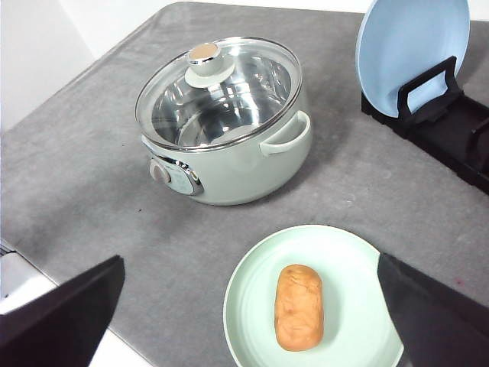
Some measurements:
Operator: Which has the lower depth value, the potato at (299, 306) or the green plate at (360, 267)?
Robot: The potato sits closer.
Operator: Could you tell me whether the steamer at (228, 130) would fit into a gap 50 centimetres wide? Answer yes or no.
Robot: yes
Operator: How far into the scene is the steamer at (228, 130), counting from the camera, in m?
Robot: The steamer at (228, 130) sits about 0.593 metres away.
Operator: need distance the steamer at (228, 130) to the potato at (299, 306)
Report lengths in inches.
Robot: 13.1 inches
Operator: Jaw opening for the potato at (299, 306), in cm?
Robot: 5.0 centimetres wide.
